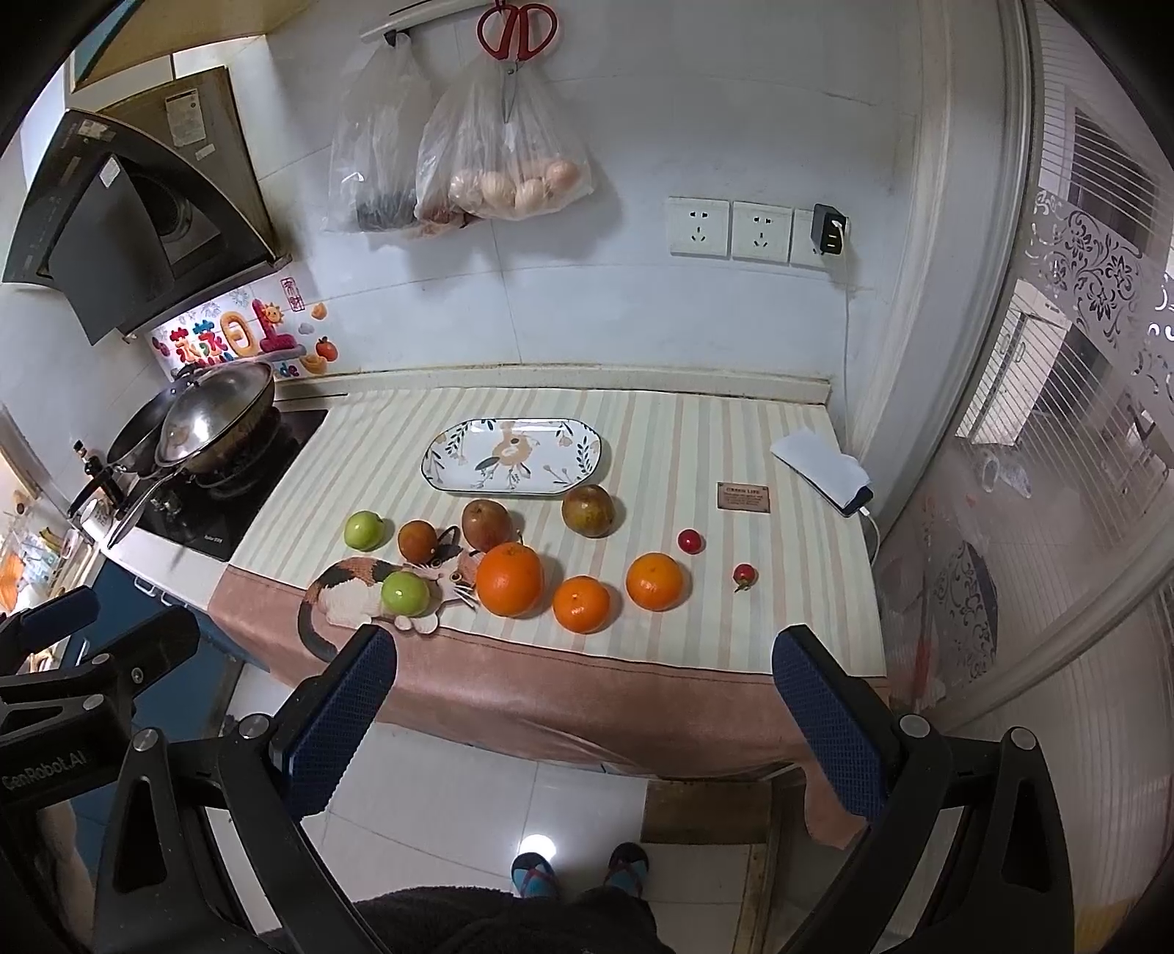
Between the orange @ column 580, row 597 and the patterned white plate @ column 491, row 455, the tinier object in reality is the orange.
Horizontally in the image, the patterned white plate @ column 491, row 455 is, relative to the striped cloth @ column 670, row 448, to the left.
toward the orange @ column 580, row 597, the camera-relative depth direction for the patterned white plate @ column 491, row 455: closer
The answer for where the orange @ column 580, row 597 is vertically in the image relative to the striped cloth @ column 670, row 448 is down.
